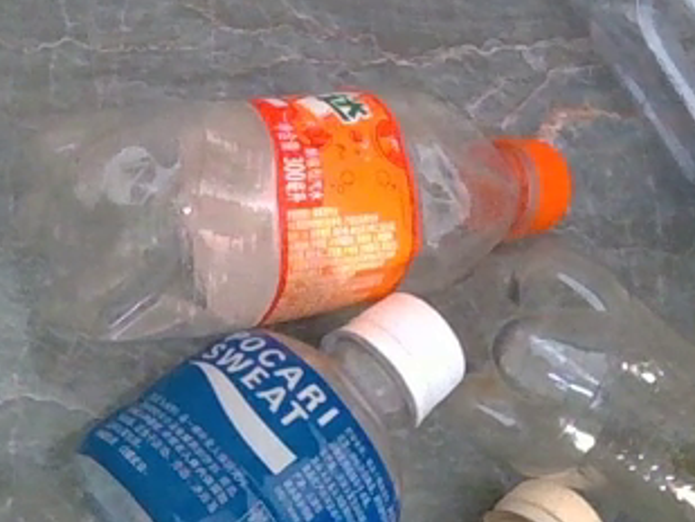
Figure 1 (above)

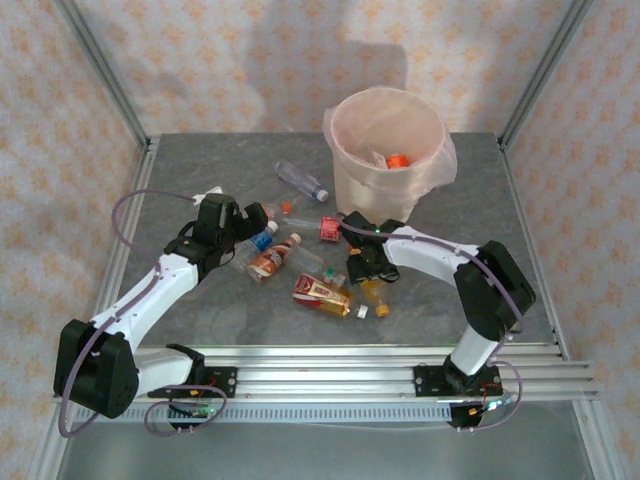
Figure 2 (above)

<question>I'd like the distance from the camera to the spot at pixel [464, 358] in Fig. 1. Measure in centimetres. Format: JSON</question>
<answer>{"value_cm": 23.6}</answer>
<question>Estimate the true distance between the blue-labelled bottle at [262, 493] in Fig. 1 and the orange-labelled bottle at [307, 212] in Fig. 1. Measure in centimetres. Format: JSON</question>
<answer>{"value_cm": 6.4}</answer>
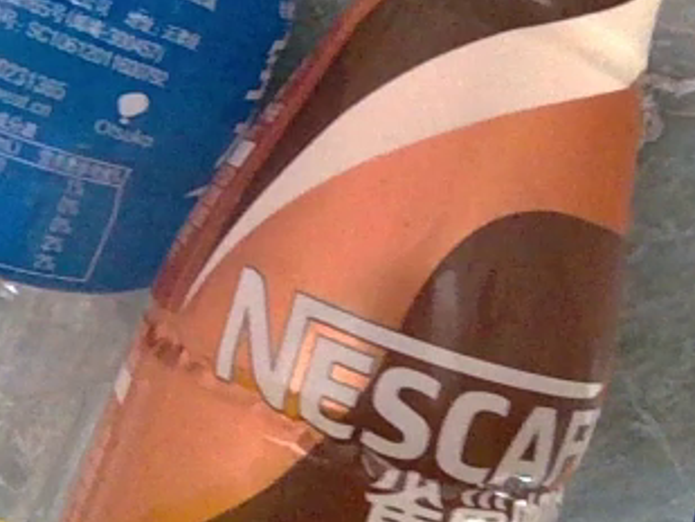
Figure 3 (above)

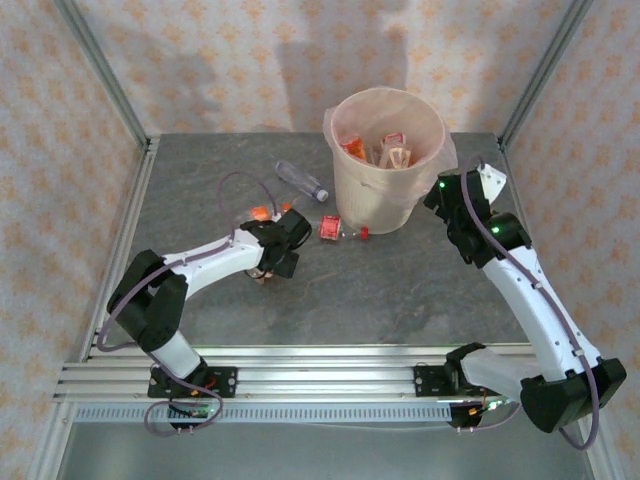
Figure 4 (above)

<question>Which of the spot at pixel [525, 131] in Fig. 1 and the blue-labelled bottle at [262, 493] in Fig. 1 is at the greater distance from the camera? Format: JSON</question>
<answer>{"value": "spot at pixel [525, 131] in Fig. 1"}</answer>
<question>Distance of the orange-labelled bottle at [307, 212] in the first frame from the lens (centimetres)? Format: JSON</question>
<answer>{"value_cm": 20.5}</answer>
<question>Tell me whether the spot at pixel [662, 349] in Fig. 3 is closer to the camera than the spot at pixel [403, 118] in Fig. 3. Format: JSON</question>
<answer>{"value": false}</answer>
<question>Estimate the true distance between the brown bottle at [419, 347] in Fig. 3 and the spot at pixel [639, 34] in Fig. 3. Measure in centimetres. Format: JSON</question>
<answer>{"value_cm": 4.2}</answer>
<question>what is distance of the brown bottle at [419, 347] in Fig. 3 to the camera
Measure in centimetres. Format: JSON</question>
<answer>{"value_cm": 8.8}</answer>
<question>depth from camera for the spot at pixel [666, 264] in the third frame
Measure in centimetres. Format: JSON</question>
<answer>{"value_cm": 13.4}</answer>
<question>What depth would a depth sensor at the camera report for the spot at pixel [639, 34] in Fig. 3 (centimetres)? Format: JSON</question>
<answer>{"value_cm": 9.6}</answer>
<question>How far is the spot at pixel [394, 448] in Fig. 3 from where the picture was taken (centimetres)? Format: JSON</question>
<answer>{"value_cm": 8.9}</answer>
